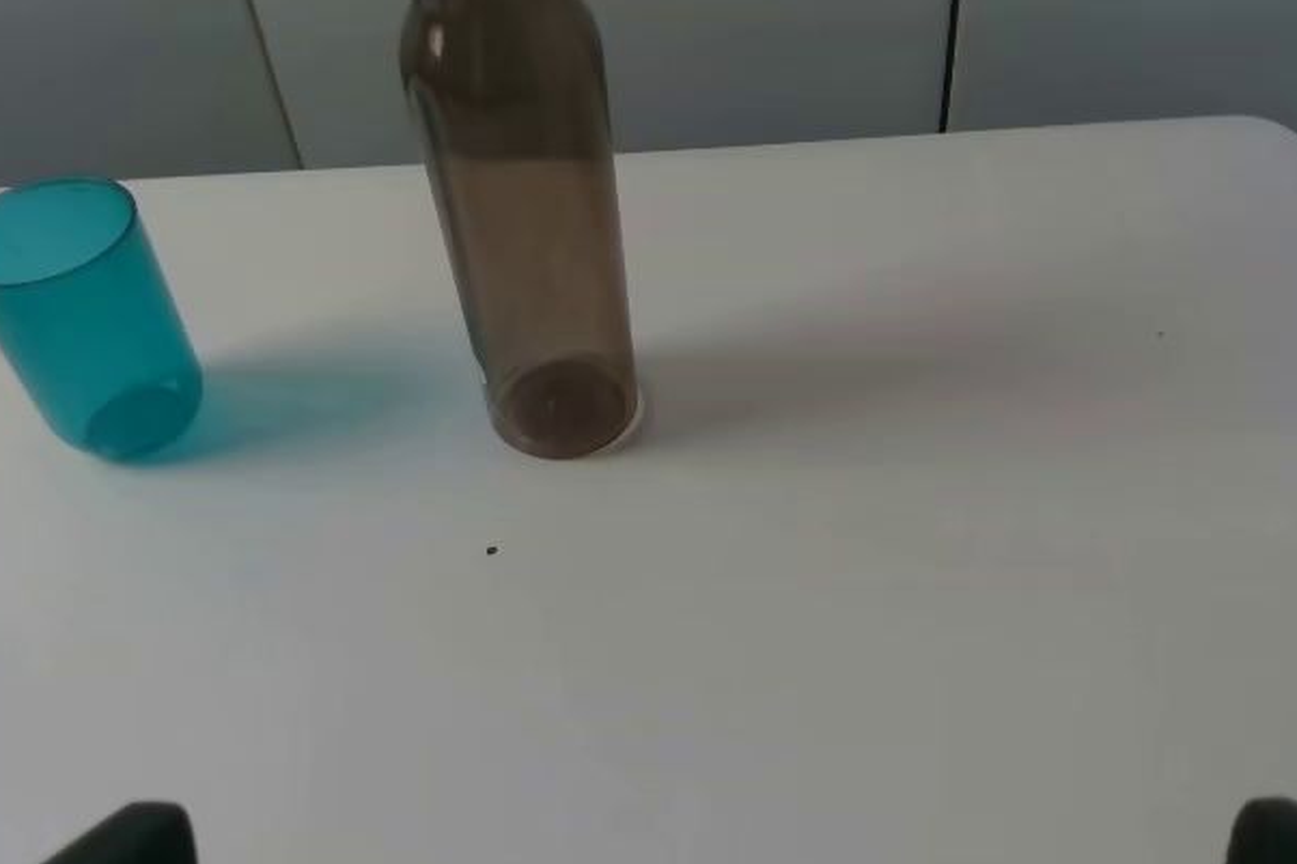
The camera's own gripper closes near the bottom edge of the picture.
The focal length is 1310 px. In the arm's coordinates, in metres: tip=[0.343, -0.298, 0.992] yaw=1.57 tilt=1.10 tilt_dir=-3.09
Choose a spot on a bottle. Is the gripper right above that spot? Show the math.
Bottle: pixel (503, 74)
Going straight down, the gripper lands: below the image
Offset right in the image ≈ -0.054 m
Offset up in the image ≈ 0.311 m
Image right, in the arm's axes = (cos(yaw), sin(yaw)) = (cos(1.57), sin(1.57)) = (0.001, 1.000)
Image up, in the arm's axes = (-sin(yaw), cos(yaw)) = (-1.000, 0.001)
Move = offset right × image right + offset up × image up = -0.054 × (0.001, 1.000) + 0.311 × (-1.000, 0.001) = (-0.311, -0.054) m
New position = tip + move = (0.343, -0.298) + (-0.311, -0.054) = (0.032, -0.352) m
Distance to move = √((-0.311)² + (-0.054)²) = 0.316 m
Lined up (within 0.02 m)? 0.316 ≥ 0.02, so no
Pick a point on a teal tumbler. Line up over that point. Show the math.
Teal tumbler: pixel (72, 300)
Going straight down, the gripper lands: below the image
Offset right in the image ≈ -0.228 m
Offset up in the image ≈ 0.321 m
Image right, in the arm's axes = (cos(yaw), sin(yaw)) = (cos(1.57), sin(1.57)) = (0.001, 1.000)
Image up, in the arm's axes = (-sin(yaw), cos(yaw)) = (-1.000, 0.001)
Move = offset right × image right + offset up × image up = -0.228 × (0.001, 1.000) + 0.321 × (-1.000, 0.001) = (-0.321, -0.228) m
New position = tip + move = (0.343, -0.298) + (-0.321, -0.228) = (0.022, -0.526) m
Distance to move = √((-0.321)² + (-0.228)²) = 0.394 m
Lined up before the move (within 0.02 m)? 0.394 ≥ 0.02, so no
